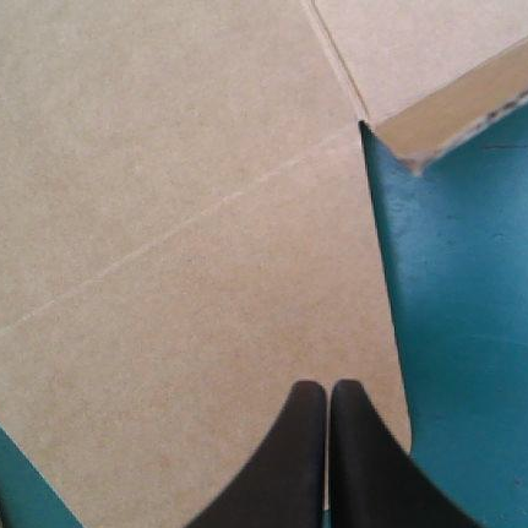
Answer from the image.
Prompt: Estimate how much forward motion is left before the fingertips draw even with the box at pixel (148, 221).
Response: roughly 85 mm

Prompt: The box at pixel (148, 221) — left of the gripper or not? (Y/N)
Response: Y

